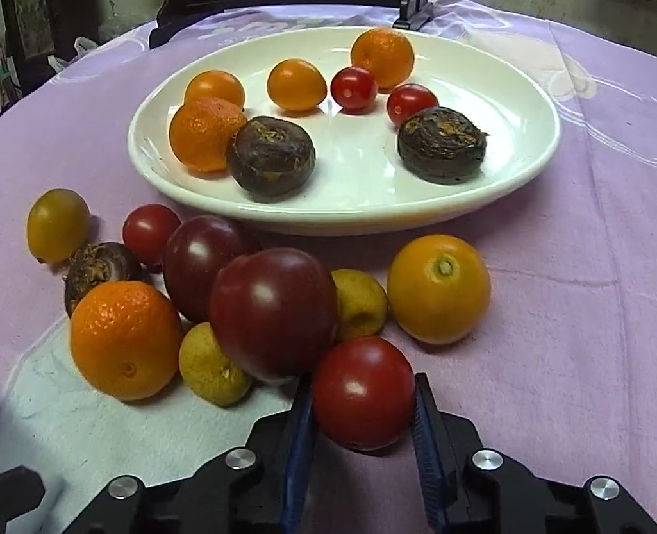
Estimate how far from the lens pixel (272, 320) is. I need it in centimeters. 10.0
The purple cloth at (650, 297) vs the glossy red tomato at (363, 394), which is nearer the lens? glossy red tomato
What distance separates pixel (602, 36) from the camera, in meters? 0.709
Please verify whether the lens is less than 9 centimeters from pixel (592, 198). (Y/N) N
